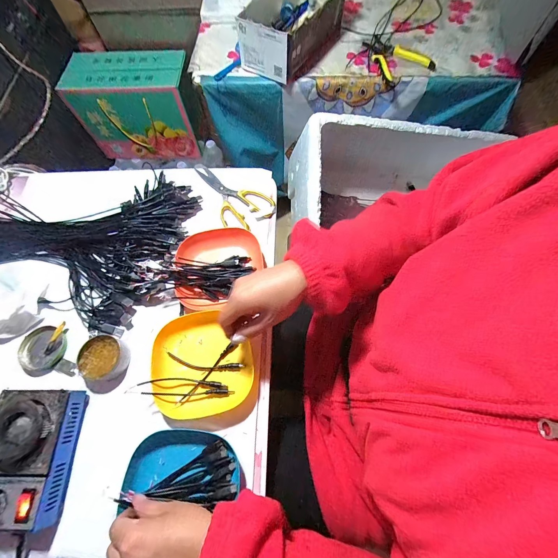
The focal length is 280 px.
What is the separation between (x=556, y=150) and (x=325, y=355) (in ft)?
1.130

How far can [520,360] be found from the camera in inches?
7.44

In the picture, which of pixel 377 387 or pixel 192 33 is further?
pixel 192 33

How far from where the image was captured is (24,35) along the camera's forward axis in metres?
0.644

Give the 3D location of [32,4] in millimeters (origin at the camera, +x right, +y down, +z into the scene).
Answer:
(-579, -645, 647)

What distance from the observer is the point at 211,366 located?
40.4cm

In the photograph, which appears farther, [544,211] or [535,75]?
[535,75]

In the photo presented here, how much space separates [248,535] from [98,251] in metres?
0.448

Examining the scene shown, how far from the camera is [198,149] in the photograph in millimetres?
897

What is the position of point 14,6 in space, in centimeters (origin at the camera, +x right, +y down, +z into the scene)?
(-58.8, -60.6, 61.2)

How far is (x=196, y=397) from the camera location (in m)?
0.386

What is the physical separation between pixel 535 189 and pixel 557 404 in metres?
0.151

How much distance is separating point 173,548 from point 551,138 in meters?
0.493

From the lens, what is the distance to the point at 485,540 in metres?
0.172

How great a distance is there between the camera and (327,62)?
0.607 metres

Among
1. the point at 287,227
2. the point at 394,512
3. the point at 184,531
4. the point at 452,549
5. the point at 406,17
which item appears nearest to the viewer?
the point at 452,549

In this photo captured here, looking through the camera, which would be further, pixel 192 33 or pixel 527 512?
pixel 192 33

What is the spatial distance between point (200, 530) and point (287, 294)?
25.0 cm

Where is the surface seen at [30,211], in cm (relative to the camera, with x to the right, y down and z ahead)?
(-46.9, -12.8, 52.1)

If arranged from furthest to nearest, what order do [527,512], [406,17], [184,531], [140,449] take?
[406,17]
[140,449]
[184,531]
[527,512]

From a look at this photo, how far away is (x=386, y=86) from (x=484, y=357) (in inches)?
25.20

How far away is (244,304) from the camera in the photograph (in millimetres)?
323

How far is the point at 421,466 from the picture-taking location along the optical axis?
8.90 inches
